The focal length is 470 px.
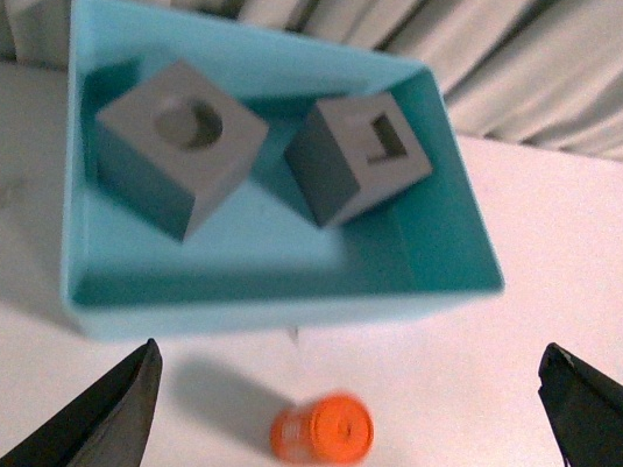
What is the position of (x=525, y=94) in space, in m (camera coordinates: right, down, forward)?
(0.238, -0.154, 0.525)

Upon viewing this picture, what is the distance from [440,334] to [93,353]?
0.308 meters

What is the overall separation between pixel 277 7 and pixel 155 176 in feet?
0.565

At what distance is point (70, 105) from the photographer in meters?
0.274

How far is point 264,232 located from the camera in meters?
0.413

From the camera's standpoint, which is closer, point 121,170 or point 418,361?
point 121,170

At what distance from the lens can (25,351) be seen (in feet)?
1.003

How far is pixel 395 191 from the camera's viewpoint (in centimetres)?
42.4

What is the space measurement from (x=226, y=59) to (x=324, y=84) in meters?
0.097

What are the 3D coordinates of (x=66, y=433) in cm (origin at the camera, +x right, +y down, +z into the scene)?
(-3.8, 3.1, 6.9)

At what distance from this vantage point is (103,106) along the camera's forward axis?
0.394m

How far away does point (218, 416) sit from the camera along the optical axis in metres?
0.338

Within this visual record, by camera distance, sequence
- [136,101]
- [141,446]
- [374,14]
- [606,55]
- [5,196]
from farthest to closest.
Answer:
[606,55]
[374,14]
[5,196]
[136,101]
[141,446]

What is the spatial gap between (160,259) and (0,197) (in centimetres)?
12.5

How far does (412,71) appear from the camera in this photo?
0.448 meters

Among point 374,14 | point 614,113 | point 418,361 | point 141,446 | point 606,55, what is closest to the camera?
point 141,446

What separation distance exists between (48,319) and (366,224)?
0.286 metres

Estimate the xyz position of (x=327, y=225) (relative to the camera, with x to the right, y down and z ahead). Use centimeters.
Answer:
(1.5, -0.7, 42.8)

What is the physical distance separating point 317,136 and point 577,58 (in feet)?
0.937

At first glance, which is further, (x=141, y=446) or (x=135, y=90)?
(x=135, y=90)

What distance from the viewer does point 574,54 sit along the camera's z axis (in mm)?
465

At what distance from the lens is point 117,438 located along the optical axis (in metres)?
0.078

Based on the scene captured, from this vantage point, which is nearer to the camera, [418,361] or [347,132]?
[347,132]
